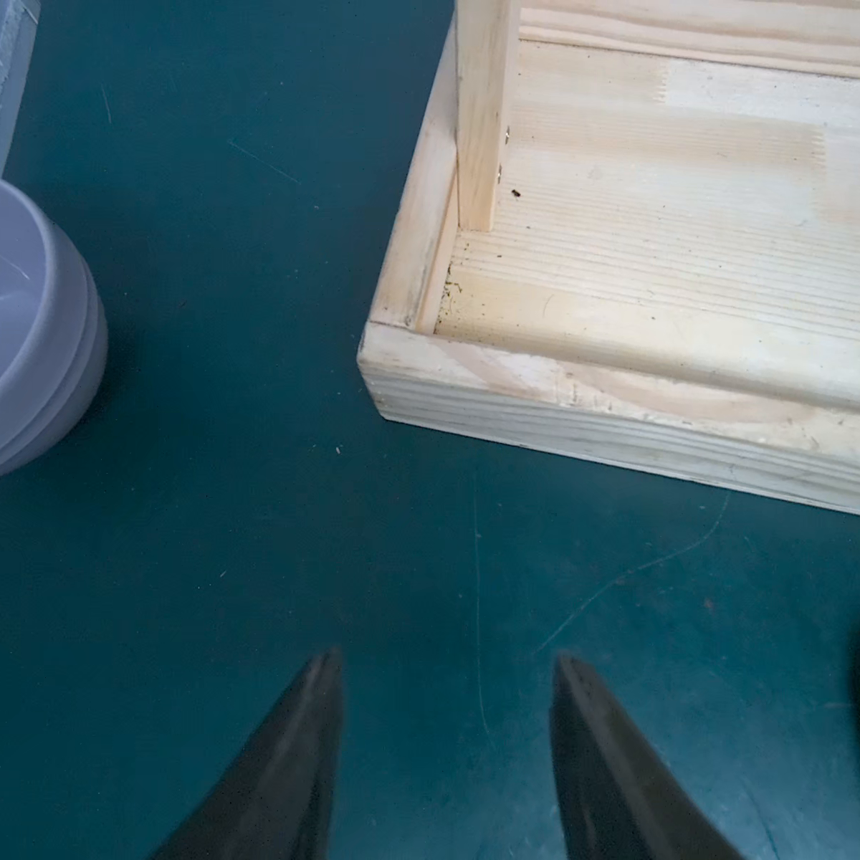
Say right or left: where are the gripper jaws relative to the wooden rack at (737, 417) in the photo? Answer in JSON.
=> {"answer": "left"}
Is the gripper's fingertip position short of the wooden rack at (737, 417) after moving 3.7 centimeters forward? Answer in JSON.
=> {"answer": true}
